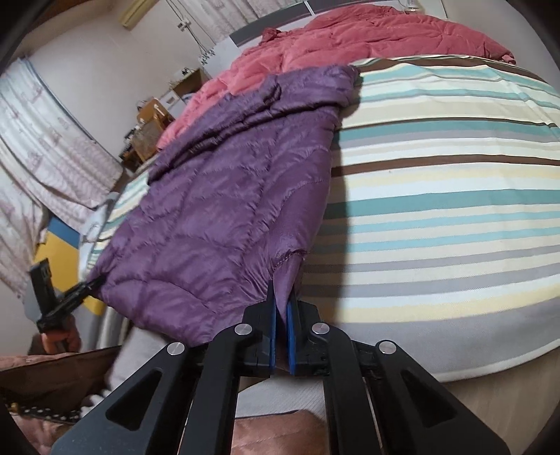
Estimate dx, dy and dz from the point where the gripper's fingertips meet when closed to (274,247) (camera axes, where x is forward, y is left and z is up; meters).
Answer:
(0.008, 0.005, 0.029)

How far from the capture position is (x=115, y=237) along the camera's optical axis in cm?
34.1

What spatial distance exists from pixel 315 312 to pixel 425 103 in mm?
311

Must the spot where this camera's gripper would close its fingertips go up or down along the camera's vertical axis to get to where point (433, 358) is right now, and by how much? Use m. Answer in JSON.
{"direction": "down", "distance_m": 0.034}

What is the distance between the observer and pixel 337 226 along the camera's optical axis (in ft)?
0.552

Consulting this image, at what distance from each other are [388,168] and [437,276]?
11.1 cm

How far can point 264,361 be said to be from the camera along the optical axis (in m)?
0.067

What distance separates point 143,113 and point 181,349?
261.4 cm

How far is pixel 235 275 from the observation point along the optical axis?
164 mm

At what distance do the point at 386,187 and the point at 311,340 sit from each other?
0.144 metres

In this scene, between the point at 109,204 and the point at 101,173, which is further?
the point at 101,173

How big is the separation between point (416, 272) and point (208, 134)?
1.276 ft

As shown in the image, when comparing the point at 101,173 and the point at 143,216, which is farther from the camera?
the point at 101,173

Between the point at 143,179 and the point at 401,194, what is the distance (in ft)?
2.663

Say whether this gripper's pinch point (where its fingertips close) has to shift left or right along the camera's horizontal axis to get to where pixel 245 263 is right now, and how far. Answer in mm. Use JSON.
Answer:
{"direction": "left", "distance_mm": 28}

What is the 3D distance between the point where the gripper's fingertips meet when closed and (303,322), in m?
0.044

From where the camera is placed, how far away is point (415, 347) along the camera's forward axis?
0.312 feet

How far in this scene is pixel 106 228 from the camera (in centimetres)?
67.5

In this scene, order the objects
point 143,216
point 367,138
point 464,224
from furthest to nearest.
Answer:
point 143,216 → point 367,138 → point 464,224

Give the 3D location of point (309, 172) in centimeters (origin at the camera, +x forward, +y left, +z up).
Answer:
(18.0, -2.5, 5.4)

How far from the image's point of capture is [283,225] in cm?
14.5

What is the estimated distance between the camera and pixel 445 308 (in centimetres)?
9.7

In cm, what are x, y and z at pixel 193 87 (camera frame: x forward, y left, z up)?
(215.3, 112.4, 190.4)

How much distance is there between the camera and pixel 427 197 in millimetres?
142

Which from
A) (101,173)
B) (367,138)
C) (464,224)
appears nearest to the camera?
(464,224)

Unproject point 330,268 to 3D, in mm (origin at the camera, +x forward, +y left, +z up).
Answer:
(152, -36, -24)

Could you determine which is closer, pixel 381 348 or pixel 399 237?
pixel 381 348
